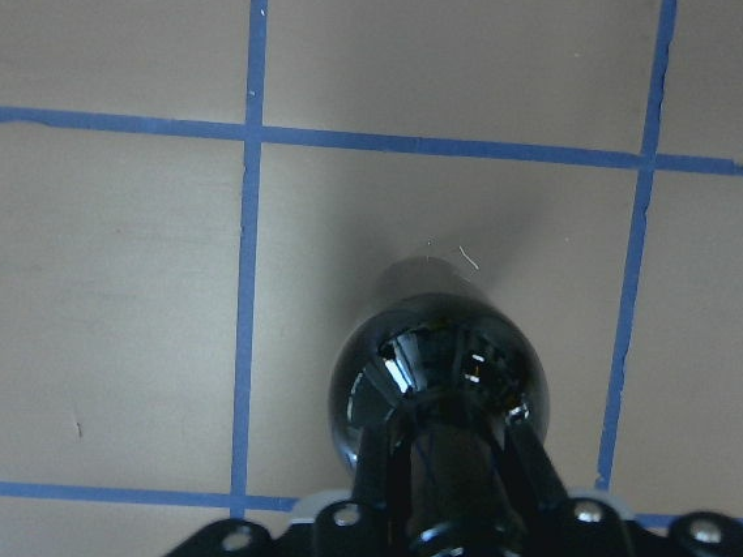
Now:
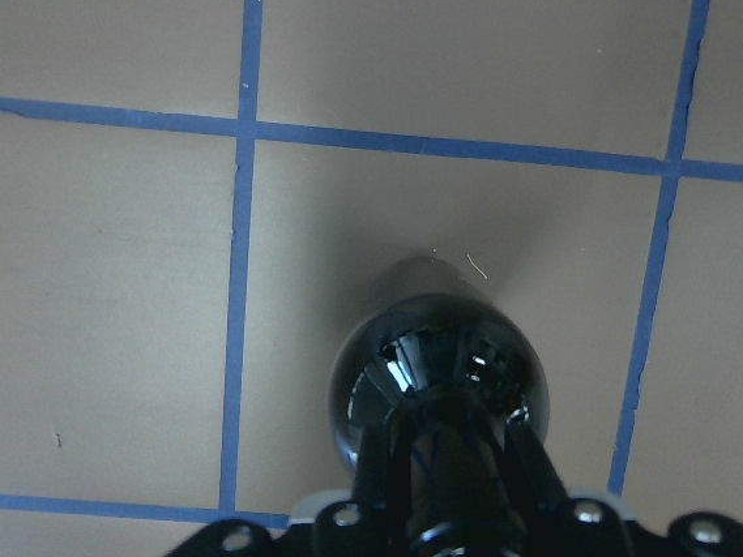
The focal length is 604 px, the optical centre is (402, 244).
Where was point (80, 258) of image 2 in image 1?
[99, 257]
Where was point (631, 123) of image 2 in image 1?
[608, 121]
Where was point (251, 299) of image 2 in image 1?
[259, 292]
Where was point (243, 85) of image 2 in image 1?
[250, 92]
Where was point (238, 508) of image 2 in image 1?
[249, 492]
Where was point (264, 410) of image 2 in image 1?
[272, 397]
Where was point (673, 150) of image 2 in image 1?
[647, 145]
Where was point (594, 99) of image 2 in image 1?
[574, 100]
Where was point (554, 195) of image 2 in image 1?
[539, 189]
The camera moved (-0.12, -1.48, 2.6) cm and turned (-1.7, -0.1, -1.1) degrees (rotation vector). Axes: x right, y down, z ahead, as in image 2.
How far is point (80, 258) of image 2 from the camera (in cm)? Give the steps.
Same point in image 1: (99, 257)
Lens distortion: small
With the camera's turn undone = (99, 257) rotated by (1.7, 0.1, 1.1) degrees = (100, 233)
Parallax in y = 233 − 258 = -25 px
Pixels from centre = 233 − 244 = -11 px
Depth = (focal length × move down − pixels from centre × move ahead) ÷ parallax = (604 × (-1.48) − (-11) × 2.6) ÷ (-25) = (-893.92 − (-28.6)) ÷ (-25) = -865.32 ÷ (-25) = 34.6 cm
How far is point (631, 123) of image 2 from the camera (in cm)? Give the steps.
Same point in image 1: (608, 121)
Lens distortion: small
With the camera's turn undone = (608, 121) rotated by (1.7, 0.1, 1.1) degrees = (613, 106)
Parallax in x = 613 − 631 = -18 px
Pixels from centre = 613 − 402 = 211 px
Depth = (focal length × move right − pixels from centre × move ahead) ÷ parallax = (604 × (-0.12) − 211 × 2.6) ÷ (-18) = (-72.48 − 548.6) ÷ (-18) = -621.08 ÷ (-18) = 34.5 cm
